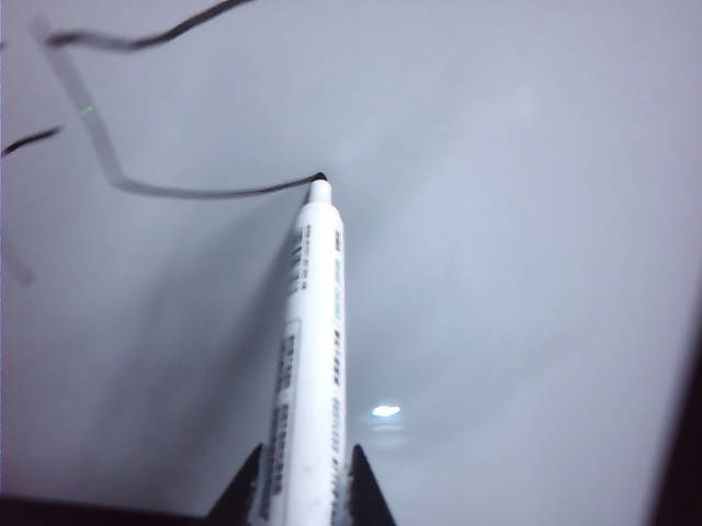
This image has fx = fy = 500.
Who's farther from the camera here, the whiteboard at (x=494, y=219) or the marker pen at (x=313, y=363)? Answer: the whiteboard
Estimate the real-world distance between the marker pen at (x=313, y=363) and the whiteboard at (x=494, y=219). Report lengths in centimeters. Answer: 8.7 centimeters
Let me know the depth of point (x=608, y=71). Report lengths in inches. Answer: 5.0 inches
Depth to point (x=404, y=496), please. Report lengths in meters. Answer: 0.288 meters
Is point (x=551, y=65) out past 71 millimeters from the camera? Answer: yes
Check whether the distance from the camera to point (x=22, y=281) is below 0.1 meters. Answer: no
